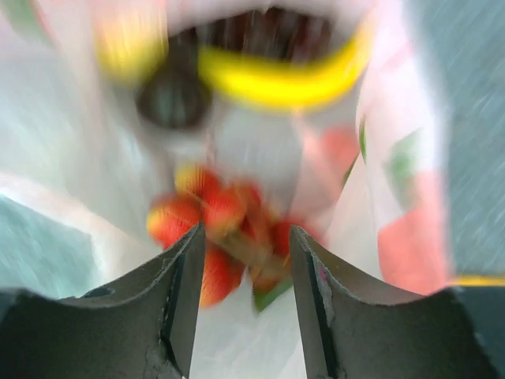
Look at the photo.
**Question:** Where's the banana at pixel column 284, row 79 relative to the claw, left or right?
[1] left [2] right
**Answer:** [2]

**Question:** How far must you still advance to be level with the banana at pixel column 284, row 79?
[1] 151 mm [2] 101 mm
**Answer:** [1]

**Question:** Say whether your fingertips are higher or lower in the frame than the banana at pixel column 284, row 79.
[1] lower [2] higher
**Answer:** [1]

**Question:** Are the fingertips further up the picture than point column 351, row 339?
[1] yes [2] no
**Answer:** [1]

